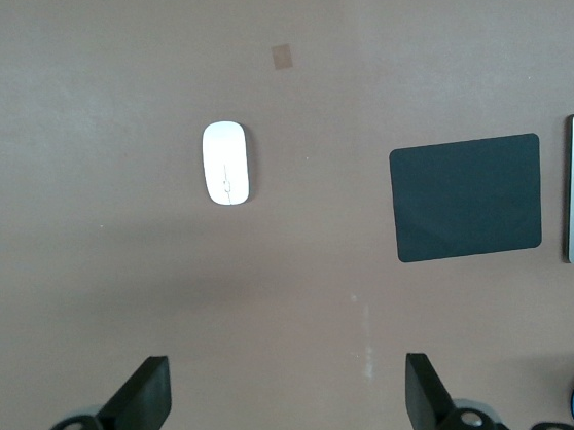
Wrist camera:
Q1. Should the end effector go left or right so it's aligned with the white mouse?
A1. left

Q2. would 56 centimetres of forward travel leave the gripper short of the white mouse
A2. no

